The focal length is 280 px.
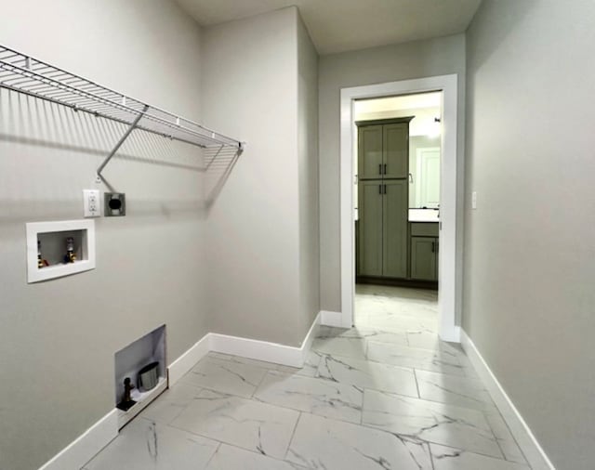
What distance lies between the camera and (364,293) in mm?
3645

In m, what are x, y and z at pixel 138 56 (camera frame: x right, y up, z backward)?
(-0.84, 0.95, -1.50)

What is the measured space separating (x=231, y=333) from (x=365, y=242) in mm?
2392

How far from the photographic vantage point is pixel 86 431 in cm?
125

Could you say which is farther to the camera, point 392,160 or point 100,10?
point 392,160

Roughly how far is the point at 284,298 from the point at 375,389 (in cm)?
79

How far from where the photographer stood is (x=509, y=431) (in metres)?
1.38

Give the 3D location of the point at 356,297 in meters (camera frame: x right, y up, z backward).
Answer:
(0.72, -0.77, -3.47)

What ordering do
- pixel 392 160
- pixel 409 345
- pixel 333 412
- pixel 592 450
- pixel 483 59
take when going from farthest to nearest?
1. pixel 392 160
2. pixel 409 345
3. pixel 483 59
4. pixel 333 412
5. pixel 592 450

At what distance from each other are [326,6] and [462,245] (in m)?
1.98

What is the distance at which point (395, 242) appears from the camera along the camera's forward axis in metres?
3.82

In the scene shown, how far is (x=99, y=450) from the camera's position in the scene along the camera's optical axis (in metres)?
1.29

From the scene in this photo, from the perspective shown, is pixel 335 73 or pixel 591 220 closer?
pixel 591 220

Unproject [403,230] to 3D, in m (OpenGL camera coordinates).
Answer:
(1.42, 0.06, -3.77)

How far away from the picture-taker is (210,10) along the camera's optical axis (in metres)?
1.85

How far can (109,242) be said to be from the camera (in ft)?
4.46

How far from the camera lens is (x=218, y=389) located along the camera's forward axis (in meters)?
1.73

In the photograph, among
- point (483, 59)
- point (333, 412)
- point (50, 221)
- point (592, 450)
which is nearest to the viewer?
point (592, 450)

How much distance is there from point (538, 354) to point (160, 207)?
2004mm

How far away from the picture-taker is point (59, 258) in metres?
1.20

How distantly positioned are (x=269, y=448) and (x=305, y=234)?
1.30 m

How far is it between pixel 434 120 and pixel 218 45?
3267 mm

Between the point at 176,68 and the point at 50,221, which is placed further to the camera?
the point at 176,68
